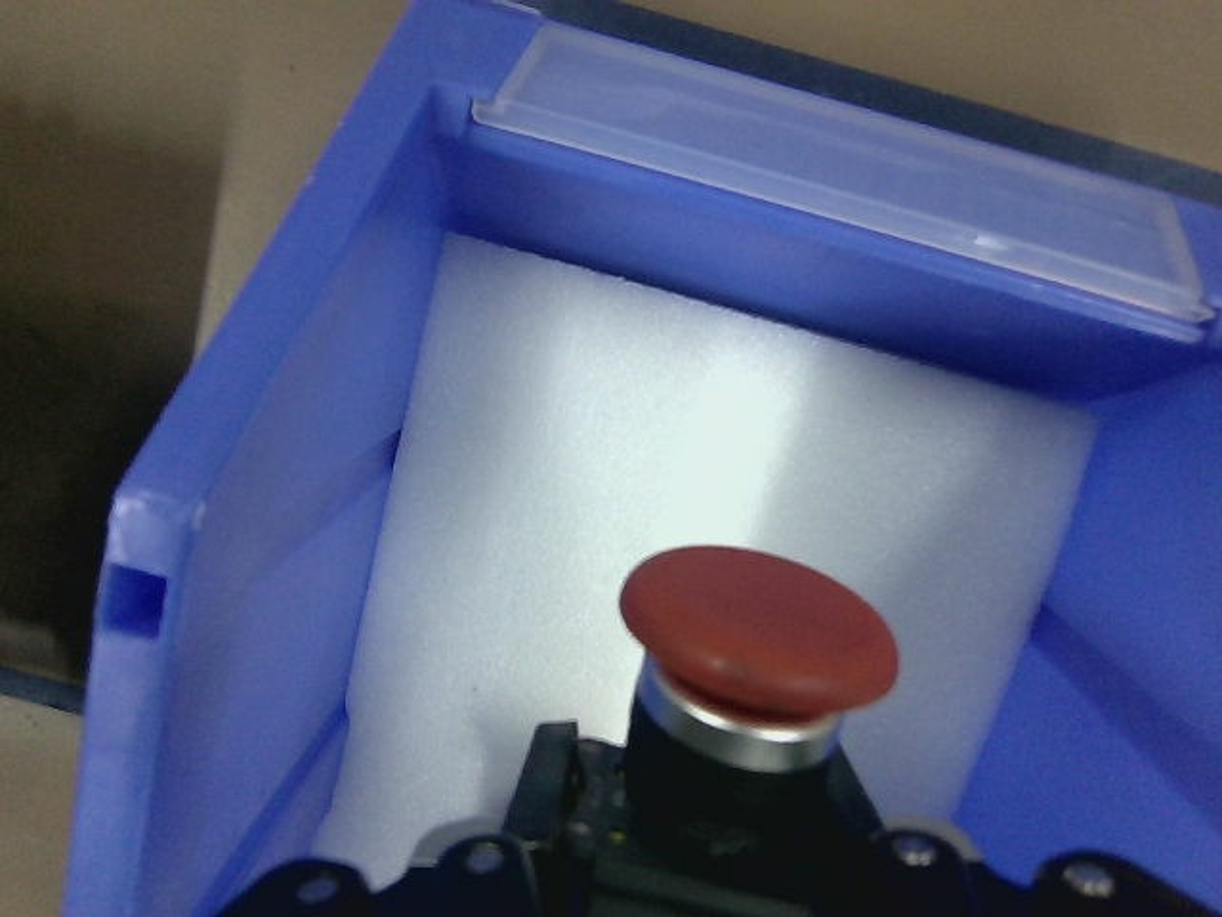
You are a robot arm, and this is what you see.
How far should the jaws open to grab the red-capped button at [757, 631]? 4.0 cm
